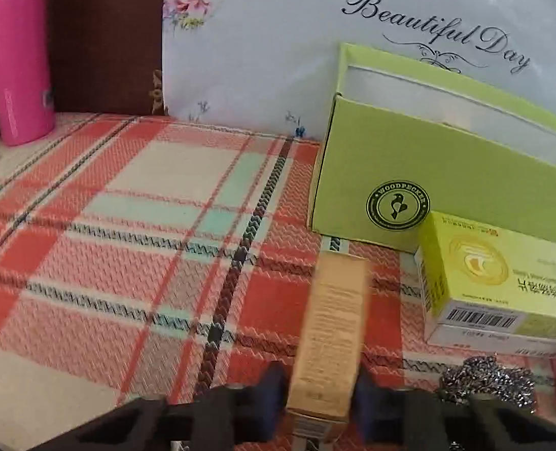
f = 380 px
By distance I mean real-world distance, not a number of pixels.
- Please determine how far apart the spot at (398,50) and the spot at (218,182) are.
- 19.1 cm.
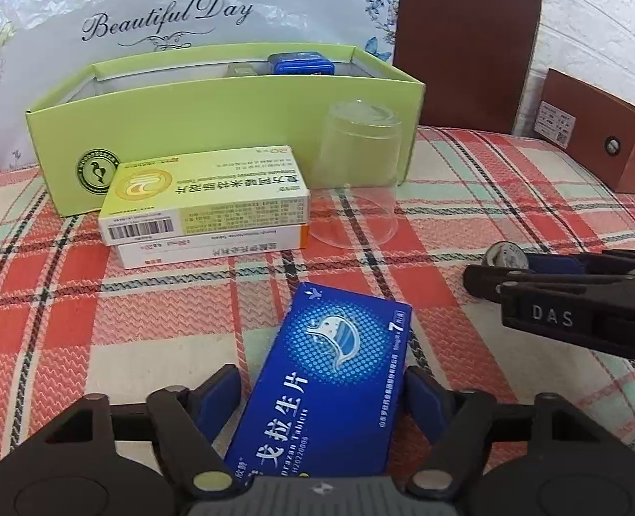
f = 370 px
- Please determine how far apart the spot at (73,176) and the spot at (335,390) are.
- 22.5 cm.
